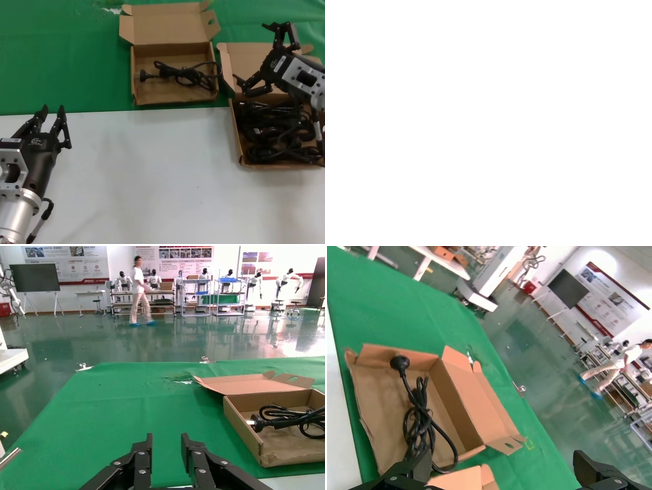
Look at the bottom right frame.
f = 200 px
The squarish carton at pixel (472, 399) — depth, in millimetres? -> around 519 millimetres
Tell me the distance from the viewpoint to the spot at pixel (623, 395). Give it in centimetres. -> around 536 centimetres
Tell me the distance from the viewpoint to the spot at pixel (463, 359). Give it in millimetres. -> around 607 millimetres
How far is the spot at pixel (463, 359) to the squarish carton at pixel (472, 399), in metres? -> around 0.14 metres
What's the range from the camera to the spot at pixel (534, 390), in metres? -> around 3.02 metres
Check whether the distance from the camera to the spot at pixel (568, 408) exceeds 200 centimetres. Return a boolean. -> true
